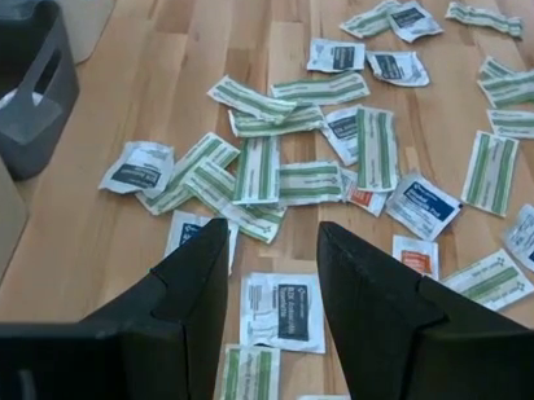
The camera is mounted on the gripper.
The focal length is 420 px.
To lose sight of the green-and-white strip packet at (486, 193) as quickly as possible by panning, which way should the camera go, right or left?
Left.

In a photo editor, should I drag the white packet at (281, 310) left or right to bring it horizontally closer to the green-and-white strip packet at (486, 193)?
Right.

